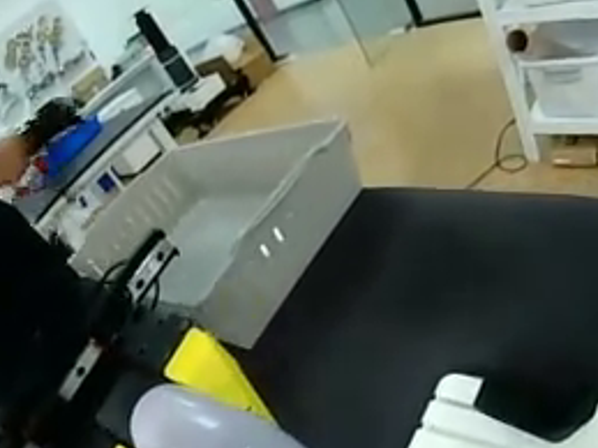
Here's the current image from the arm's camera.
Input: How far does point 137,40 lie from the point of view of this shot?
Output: Estimated at 4.10 meters.
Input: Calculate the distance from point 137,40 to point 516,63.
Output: About 3.66 meters apart.
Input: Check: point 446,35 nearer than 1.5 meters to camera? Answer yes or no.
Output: No
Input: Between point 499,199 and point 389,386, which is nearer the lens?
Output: Point 389,386, I think.
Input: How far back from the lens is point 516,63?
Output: Approximately 1.40 meters.
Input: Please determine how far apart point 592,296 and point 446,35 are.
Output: I'd say 3.10 meters.
